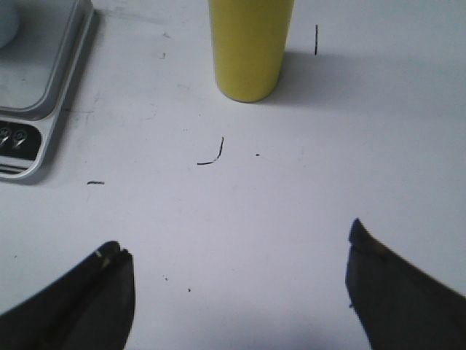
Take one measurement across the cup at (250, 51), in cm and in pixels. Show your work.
Physical span ≈ 5.8 cm
Edges: (213, 51), (283, 51)
Span in the image = 283 − 213 = 70 px
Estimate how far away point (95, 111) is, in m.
0.345
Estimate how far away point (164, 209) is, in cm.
31.2
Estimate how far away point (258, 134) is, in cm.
33.8
